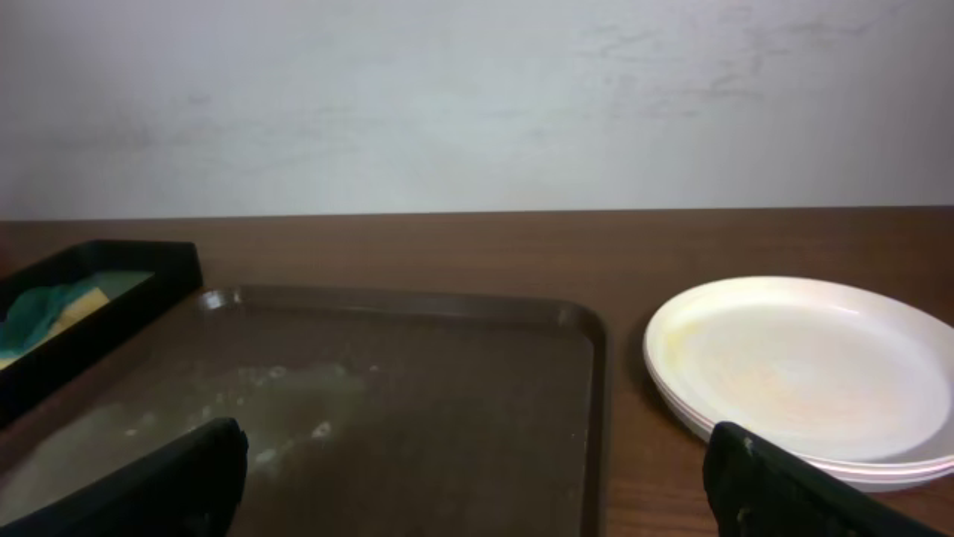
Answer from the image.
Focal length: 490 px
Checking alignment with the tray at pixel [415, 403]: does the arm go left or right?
Left.

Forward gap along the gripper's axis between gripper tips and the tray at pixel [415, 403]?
201 millimetres.

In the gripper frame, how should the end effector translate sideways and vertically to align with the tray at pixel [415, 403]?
42 millimetres left, 160 millimetres down.

